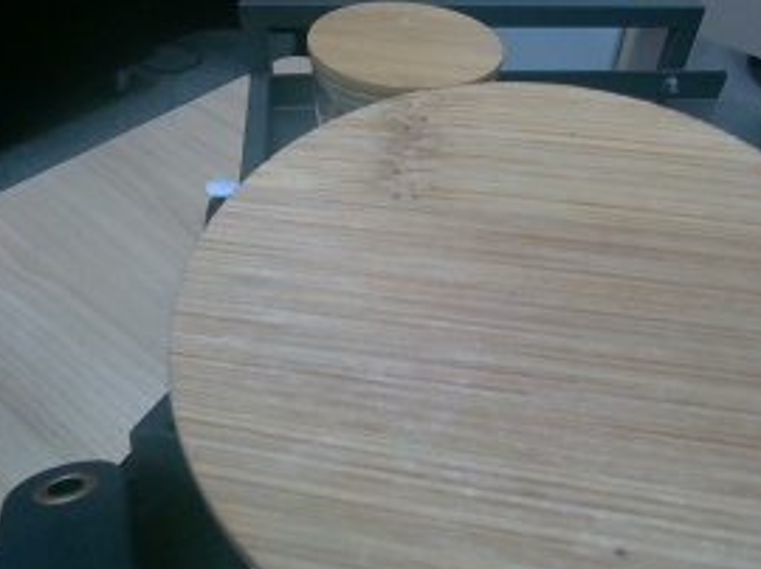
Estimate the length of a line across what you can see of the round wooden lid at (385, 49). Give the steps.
Physical size ≈ 5.8 cm
Opposite edges: (308, 49), (500, 49)
Apparent size = 500 − 308 = 192 px
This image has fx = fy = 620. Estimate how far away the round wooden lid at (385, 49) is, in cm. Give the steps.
Depth = focal length × physical size / apparent size = 620 × 5.8 / 192 = 18.7 cm
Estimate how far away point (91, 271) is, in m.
0.397
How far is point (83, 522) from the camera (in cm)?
6.6
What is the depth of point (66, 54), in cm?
125.5
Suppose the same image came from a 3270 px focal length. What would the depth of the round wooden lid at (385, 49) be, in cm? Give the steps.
Depth = focal length × physical size / apparent size = 3270 × 5.8 / 192 = 98.8 cm
